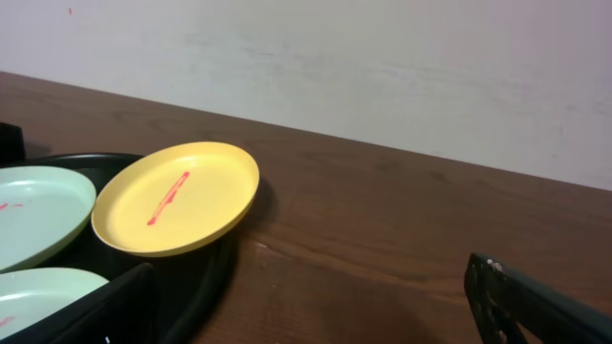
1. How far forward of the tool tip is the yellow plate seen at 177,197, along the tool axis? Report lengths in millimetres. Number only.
246
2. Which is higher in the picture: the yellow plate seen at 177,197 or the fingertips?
the yellow plate seen at 177,197
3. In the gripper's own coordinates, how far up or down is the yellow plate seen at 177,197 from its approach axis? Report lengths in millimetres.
109 down
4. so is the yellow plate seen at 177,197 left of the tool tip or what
yes
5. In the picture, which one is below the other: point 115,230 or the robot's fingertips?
the robot's fingertips
